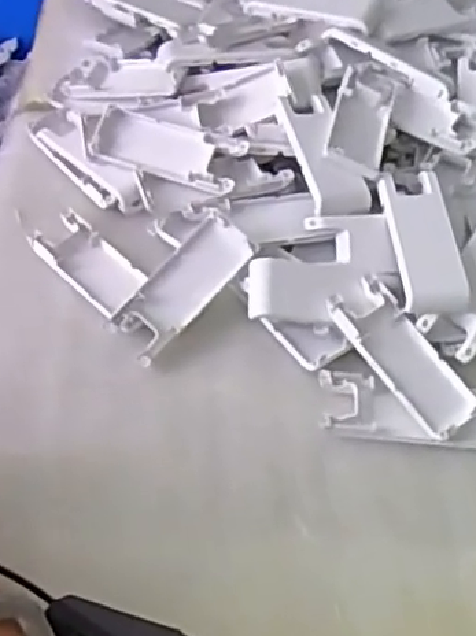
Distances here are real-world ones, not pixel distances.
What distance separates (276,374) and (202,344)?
5.0 cm

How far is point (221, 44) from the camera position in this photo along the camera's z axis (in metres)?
0.593

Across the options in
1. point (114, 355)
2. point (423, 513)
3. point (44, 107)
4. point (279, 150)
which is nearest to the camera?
point (423, 513)

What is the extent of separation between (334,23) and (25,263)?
0.968ft

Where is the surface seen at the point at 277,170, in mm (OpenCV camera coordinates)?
(27, -101, 560)

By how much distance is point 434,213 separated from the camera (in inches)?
20.62

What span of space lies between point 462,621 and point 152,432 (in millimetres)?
189

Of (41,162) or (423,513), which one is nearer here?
(423,513)

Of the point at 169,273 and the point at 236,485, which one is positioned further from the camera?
the point at 169,273

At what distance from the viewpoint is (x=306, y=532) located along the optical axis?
17.39 inches

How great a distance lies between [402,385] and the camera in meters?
0.485

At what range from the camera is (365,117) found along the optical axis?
0.571m

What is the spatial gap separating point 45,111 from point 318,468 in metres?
0.345

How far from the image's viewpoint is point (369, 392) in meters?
0.494

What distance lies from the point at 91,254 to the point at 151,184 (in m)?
0.064

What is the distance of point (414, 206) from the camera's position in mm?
530

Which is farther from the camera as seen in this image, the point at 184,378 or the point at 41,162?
the point at 41,162

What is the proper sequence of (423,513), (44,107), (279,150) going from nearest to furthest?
(423,513)
(279,150)
(44,107)

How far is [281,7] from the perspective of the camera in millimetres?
639

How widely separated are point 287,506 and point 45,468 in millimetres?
137

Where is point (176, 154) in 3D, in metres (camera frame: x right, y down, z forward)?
(-0.042, -0.112, 0.551)

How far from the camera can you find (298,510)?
44.8cm

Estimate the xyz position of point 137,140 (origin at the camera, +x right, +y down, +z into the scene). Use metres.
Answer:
(-0.069, -0.123, 0.556)
